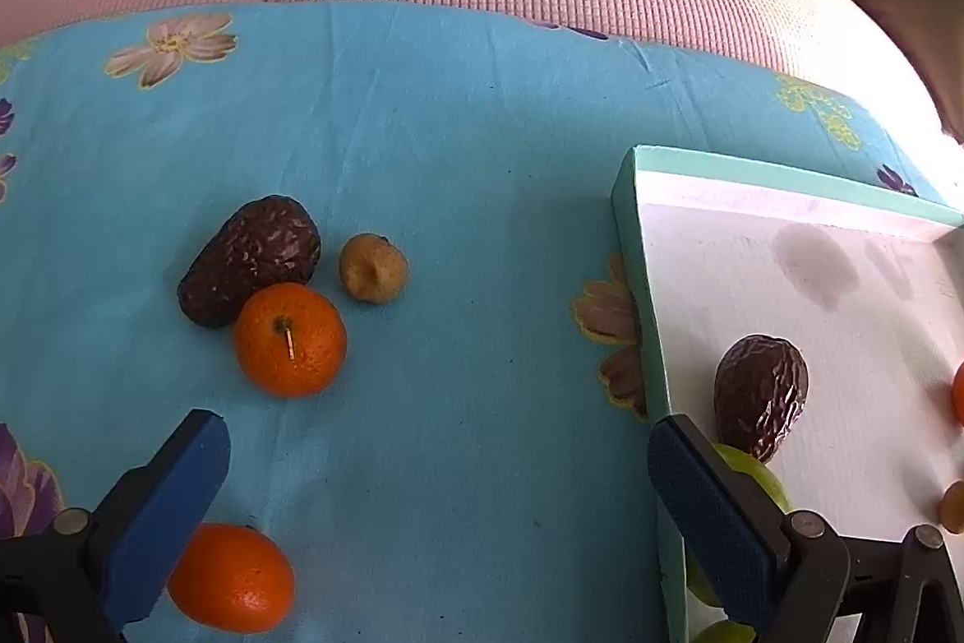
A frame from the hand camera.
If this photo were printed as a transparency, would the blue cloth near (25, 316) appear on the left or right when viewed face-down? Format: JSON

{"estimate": "right"}

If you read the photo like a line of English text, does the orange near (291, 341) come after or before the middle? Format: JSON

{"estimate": "before"}

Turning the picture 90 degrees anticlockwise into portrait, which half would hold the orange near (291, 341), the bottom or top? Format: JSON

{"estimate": "bottom"}

